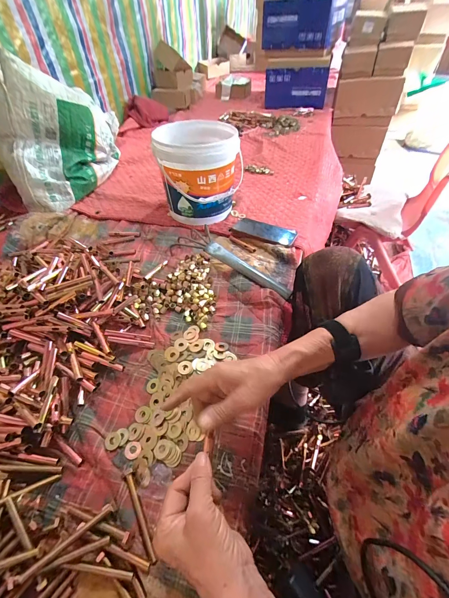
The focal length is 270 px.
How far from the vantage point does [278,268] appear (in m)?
0.60

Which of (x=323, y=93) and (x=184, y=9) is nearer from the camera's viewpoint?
(x=323, y=93)

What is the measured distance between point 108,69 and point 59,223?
3.345 feet

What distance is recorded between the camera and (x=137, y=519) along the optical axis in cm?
33.6

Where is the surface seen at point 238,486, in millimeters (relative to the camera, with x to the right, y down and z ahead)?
(18, 249, 355)

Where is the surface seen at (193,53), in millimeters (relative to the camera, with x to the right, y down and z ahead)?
(-249, -1995, 2174)

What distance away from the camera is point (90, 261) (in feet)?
1.99

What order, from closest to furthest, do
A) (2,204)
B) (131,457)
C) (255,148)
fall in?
(131,457) → (2,204) → (255,148)

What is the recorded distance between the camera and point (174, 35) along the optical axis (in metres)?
1.88

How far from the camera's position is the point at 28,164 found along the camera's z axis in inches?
29.53

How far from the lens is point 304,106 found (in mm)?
1510

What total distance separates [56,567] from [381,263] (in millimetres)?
1346

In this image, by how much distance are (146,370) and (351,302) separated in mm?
373

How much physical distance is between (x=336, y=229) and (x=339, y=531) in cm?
110.8

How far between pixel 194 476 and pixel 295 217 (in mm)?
661

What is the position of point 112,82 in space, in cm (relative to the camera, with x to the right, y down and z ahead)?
(-55.4, -107.2, 132.5)

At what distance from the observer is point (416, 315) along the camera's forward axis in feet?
1.00

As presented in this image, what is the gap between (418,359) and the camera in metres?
0.28

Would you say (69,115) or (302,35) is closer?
(69,115)

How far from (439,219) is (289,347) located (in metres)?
1.62

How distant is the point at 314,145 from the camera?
3.646 ft

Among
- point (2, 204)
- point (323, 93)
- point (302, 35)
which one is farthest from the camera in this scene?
point (323, 93)

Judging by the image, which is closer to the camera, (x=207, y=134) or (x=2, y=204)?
(x=207, y=134)
